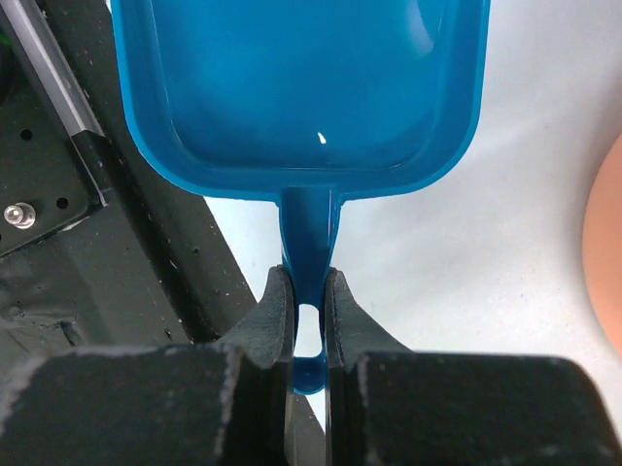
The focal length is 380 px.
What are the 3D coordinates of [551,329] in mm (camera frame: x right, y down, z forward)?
(134, 54, 214)

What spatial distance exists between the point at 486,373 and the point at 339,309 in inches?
2.89

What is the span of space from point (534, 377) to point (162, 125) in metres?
0.132

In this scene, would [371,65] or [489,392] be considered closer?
[489,392]

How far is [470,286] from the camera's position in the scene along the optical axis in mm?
213

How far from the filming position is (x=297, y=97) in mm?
134

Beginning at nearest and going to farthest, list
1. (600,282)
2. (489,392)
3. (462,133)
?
(489,392) → (462,133) → (600,282)

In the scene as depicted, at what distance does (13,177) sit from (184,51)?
139 millimetres

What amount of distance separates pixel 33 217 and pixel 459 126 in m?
0.212

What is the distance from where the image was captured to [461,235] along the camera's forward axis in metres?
0.212

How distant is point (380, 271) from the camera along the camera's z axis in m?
0.212

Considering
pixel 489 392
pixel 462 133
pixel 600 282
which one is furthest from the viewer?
pixel 600 282

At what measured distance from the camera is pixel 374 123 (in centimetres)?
13.8

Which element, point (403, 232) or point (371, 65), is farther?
point (403, 232)

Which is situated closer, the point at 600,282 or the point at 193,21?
the point at 193,21

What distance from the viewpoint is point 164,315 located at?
0.210 metres

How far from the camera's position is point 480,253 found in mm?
212

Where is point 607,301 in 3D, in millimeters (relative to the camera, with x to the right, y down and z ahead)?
(146, 33, 187)

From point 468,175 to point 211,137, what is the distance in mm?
144

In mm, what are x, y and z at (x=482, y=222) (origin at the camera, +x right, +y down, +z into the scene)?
(93, -7, 211)

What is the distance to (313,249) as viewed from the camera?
0.129m

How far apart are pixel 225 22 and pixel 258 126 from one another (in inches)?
1.39

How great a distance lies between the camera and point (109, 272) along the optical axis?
20.9 centimetres
